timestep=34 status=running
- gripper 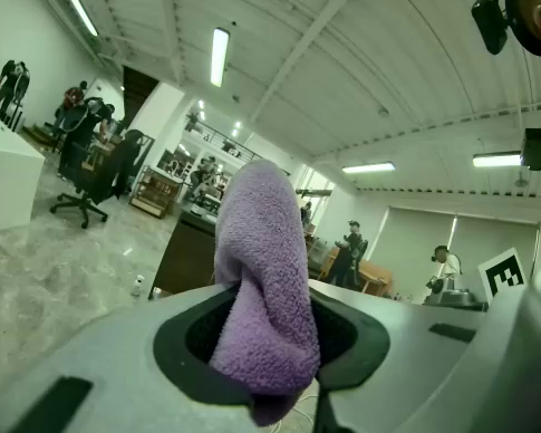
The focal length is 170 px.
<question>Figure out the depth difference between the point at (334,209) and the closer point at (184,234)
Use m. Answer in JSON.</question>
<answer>{"value_m": 4.49}</answer>
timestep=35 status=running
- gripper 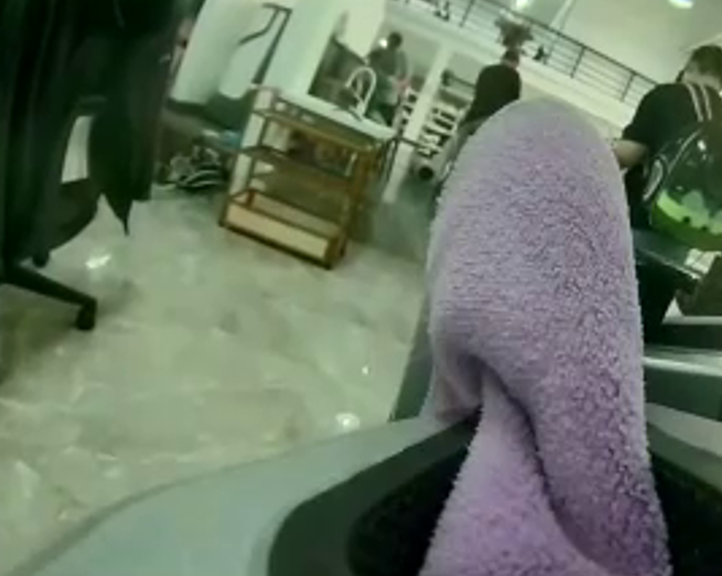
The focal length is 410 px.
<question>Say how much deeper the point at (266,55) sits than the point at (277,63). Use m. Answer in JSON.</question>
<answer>{"value_m": 0.45}</answer>
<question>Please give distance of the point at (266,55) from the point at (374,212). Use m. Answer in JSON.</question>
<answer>{"value_m": 1.52}</answer>
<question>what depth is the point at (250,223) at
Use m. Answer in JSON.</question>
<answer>{"value_m": 2.40}</answer>
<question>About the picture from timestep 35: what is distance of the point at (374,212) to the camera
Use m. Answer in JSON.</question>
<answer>{"value_m": 2.85}</answer>
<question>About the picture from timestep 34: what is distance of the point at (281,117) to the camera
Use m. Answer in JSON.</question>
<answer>{"value_m": 3.13}</answer>
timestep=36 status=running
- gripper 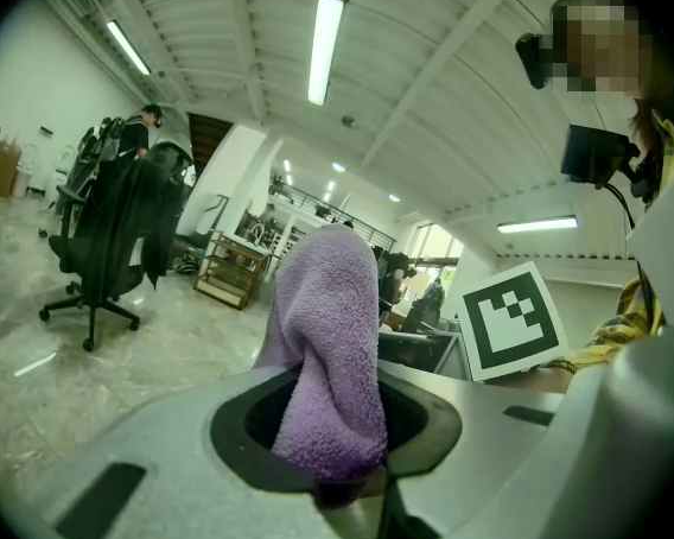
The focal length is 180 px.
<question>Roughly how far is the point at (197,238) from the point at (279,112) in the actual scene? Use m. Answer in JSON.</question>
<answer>{"value_m": 2.57}</answer>
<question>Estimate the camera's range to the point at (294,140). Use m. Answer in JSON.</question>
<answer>{"value_m": 2.55}</answer>
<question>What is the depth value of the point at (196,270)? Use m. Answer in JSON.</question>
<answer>{"value_m": 2.28}</answer>
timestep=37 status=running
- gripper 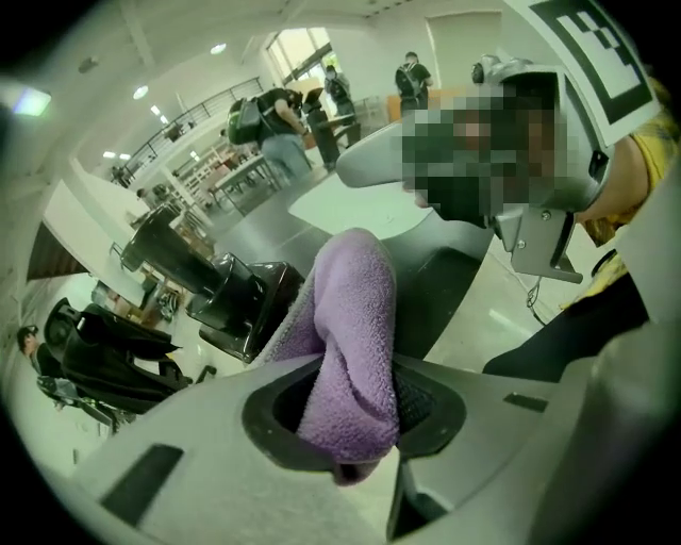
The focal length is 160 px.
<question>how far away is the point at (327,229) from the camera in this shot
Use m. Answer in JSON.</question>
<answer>{"value_m": 0.23}</answer>
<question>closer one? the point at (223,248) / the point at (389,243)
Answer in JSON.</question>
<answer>{"value": "point at (389,243)"}</answer>
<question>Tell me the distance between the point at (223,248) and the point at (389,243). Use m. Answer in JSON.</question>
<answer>{"value_m": 0.36}</answer>
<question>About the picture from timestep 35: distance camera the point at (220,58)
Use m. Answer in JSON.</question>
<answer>{"value_m": 3.09}</answer>
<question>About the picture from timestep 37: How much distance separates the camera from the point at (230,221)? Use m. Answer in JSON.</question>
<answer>{"value_m": 2.06}</answer>
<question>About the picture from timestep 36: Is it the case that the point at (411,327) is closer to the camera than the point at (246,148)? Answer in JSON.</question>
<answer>{"value": true}</answer>
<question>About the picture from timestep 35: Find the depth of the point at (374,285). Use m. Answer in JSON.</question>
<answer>{"value_m": 2.38}</answer>
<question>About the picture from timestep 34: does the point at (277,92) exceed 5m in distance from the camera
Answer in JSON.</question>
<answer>{"value": false}</answer>
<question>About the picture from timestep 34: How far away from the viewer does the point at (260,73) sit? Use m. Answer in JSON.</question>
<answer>{"value_m": 2.08}</answer>
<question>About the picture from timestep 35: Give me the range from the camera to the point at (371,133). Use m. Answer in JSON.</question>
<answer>{"value_m": 2.37}</answer>
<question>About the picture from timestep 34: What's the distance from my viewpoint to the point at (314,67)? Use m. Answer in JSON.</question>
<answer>{"value_m": 1.62}</answer>
